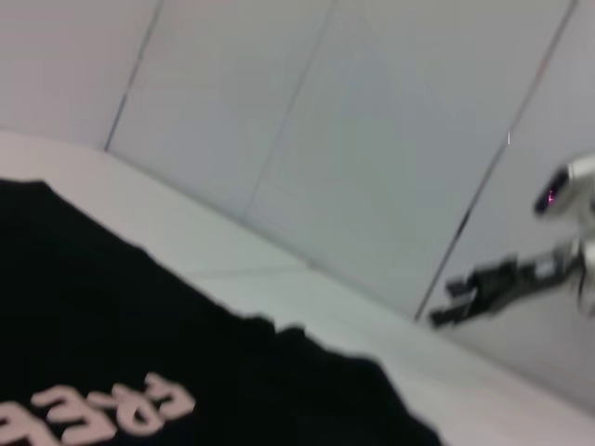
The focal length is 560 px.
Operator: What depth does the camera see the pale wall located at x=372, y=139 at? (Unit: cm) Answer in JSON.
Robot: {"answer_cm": 96.9}
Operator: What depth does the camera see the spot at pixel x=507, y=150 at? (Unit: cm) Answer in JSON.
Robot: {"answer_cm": 87.3}
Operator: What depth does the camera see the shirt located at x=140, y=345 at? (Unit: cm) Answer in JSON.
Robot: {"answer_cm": 47.0}
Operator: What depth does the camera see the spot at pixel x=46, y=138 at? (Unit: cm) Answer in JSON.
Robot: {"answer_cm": 110.6}
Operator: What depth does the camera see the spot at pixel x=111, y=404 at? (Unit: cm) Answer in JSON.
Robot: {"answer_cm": 37.8}
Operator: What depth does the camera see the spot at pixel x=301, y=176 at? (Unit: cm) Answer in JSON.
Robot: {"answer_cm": 102.8}
